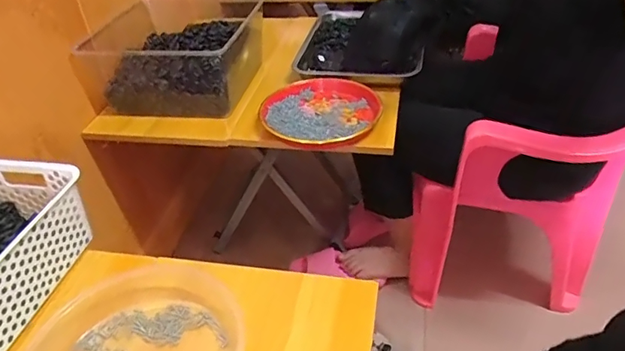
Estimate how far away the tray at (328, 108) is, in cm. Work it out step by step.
Opposite edges: (259, 111), (381, 111)
Actual size ≈ 22.5 cm
Apparent size = 381 - 259 = 122 px
Focal length ≈ 480 px
Depth = focal length × actual size / apparent size = 480 × 22.5 / 122 = 88.5 cm
